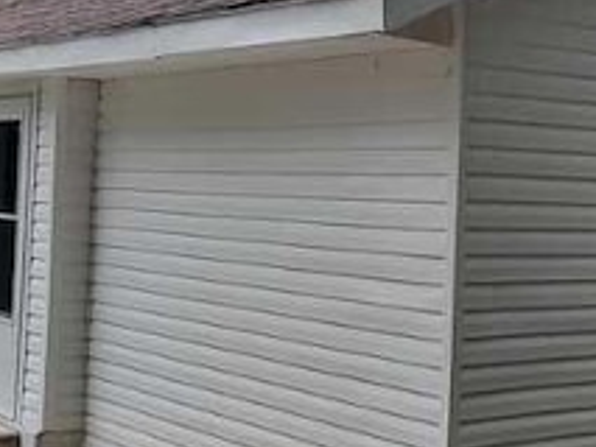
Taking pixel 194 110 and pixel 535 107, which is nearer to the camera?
pixel 535 107

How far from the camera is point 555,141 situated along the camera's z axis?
5194 mm

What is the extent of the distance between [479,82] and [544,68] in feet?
1.18

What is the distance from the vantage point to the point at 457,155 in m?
4.91

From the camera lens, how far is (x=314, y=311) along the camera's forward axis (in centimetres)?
573

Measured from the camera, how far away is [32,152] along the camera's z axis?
7812 millimetres

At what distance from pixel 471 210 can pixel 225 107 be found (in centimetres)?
186

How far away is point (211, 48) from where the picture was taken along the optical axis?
5477mm

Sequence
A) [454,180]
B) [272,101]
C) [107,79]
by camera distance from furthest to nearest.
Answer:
[107,79]
[272,101]
[454,180]

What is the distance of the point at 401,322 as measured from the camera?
520 cm

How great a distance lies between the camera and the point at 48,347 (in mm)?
7488

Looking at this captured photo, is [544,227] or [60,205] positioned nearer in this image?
[544,227]

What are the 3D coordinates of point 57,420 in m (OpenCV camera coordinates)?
(-1.30, 1.08, 7.56)

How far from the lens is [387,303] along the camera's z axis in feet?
17.3

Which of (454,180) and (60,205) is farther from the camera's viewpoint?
(60,205)

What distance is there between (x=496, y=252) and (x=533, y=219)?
234mm

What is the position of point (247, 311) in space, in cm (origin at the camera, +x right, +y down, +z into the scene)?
(-22, 41, 621)

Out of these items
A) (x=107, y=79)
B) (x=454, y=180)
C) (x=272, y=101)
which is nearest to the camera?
(x=454, y=180)

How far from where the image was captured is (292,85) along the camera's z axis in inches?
233

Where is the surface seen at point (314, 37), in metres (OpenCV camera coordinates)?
(0.06, -0.68, 4.84)

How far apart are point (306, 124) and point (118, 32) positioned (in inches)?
39.6

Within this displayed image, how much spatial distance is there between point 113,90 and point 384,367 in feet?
9.43

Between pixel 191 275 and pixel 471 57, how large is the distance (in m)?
2.25
